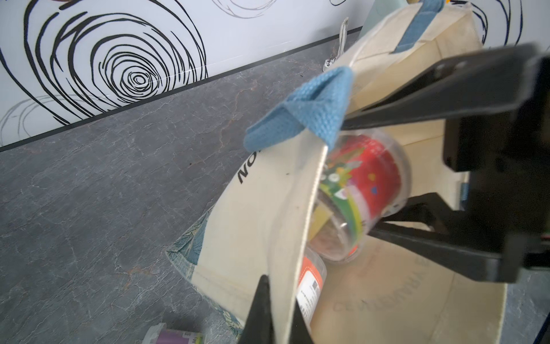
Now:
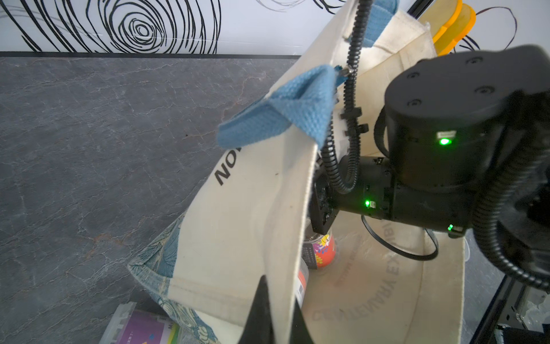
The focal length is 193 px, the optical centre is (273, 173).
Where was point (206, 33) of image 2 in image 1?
[194, 61]
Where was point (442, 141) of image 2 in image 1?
moved
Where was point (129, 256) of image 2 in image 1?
[157, 283]
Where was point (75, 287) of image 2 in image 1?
[119, 315]
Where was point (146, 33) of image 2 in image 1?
[143, 81]
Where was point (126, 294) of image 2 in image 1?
[159, 317]
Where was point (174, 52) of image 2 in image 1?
[170, 88]
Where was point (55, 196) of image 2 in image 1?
[94, 242]
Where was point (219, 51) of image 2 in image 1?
[210, 74]
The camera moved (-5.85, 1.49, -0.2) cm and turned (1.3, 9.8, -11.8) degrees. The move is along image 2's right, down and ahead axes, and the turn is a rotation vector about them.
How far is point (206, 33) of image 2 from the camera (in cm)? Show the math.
Same point in image 1: (194, 61)
Lens distortion: small, but non-square pixels can throw off triangulation
Estimated depth ≈ 41.7 cm
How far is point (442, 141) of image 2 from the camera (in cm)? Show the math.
Same point in image 1: it moved, so can't triangulate
Estimated depth ≈ 10.1 cm
